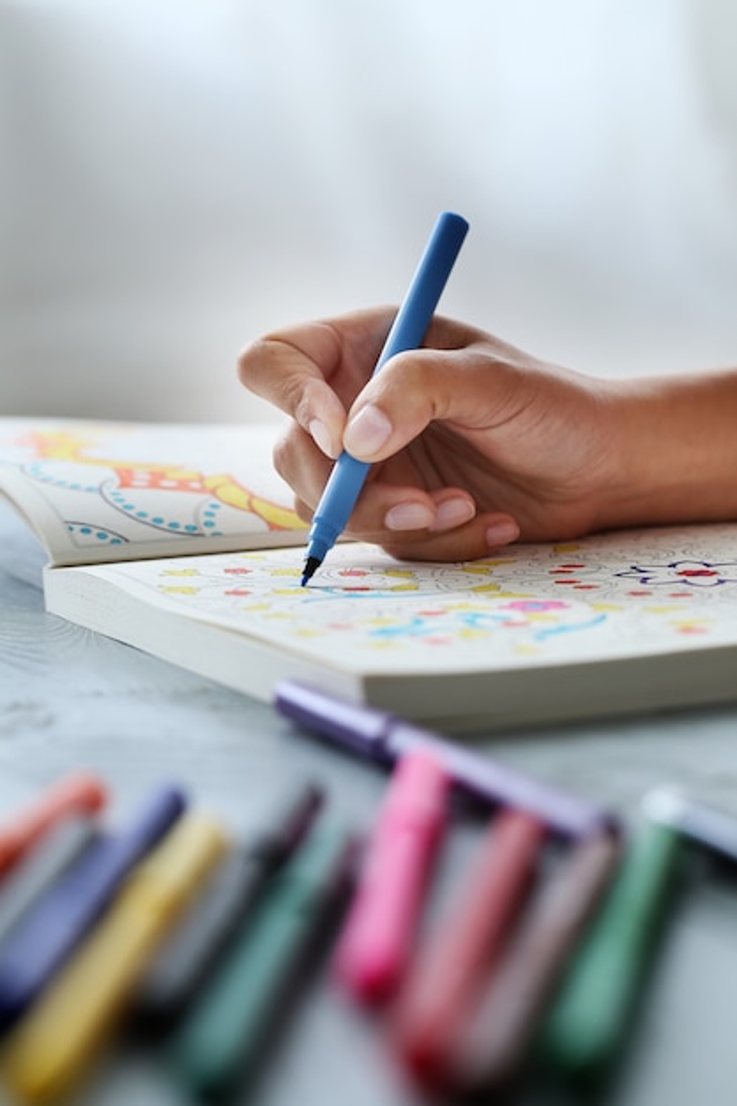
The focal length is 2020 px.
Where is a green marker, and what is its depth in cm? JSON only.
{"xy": [262, 967], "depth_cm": 44.6}
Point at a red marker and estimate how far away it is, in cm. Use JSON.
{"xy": [467, 947], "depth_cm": 44.4}
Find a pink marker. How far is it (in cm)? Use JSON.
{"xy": [395, 880], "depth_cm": 48.6}
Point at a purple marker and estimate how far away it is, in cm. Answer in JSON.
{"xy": [451, 755], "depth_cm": 58.1}
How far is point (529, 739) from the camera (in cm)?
64.9
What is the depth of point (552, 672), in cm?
66.6
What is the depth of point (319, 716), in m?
0.639
